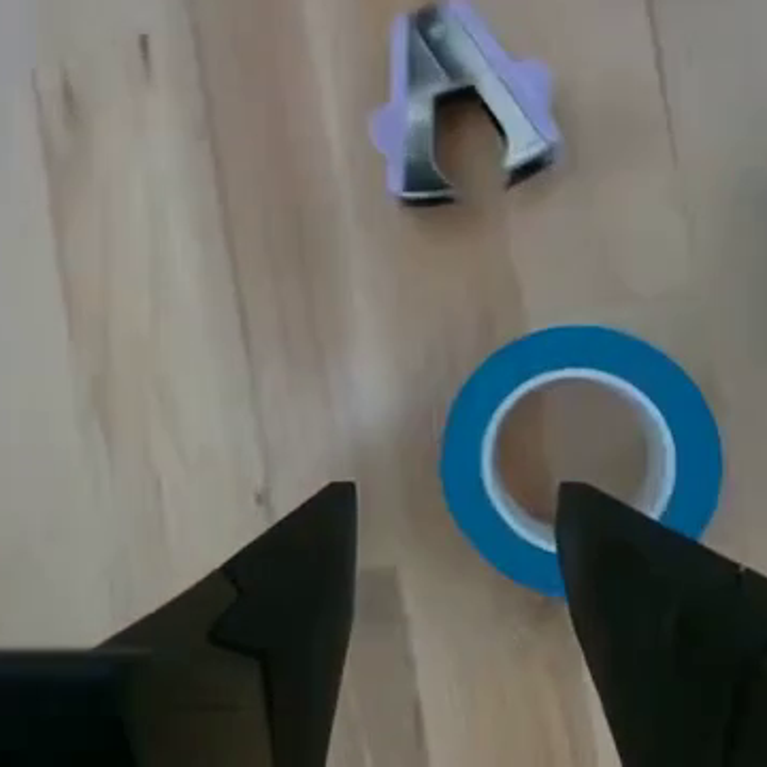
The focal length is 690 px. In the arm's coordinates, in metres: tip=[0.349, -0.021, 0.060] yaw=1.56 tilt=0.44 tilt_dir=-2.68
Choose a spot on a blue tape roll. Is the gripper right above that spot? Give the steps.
Blue tape roll: at (584, 452)
Going straight down, the gripper lands at: (489, 483)
Error right in the image ≈ 0.022 m
Error up in the image ≈ 0.006 m
Image right, in the arm's axes = (cos(yaw), sin(yaw)) = (cos(1.56), sin(1.56)) = (0.011, 1.000)
Image up, in the arm's axes = (-sin(yaw), cos(yaw)) = (-1.000, 0.011)
Move = error right * image right + error up * image up = 0.022 * (0.011, 1.000) + 0.006 * (-1.000, 0.011) = (-0.006, 0.022) m
Target = tip + move = (0.349, -0.021) + (-0.006, 0.022) = (0.343, 0.001) m
Length of the move = sqrt((-0.006)^2 + 0.022^2) = 0.023 m
Lined up (within 0.02 m)? 0.023 >= 0.02, so no
